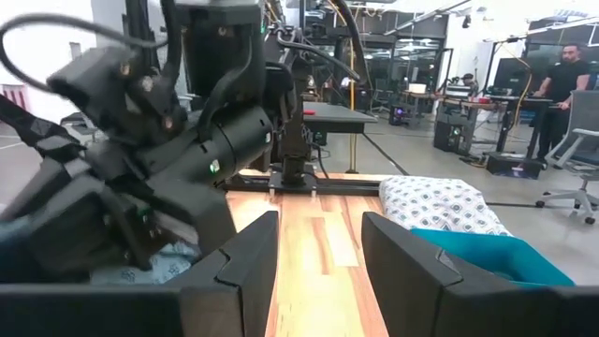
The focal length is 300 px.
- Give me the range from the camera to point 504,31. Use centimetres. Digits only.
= 479.3
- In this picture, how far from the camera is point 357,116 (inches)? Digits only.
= 48.8
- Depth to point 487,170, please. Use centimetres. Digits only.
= 395.4
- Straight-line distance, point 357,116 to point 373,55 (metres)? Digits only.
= 4.693
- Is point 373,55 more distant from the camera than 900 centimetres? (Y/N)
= N.
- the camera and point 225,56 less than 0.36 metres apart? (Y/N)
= Y.
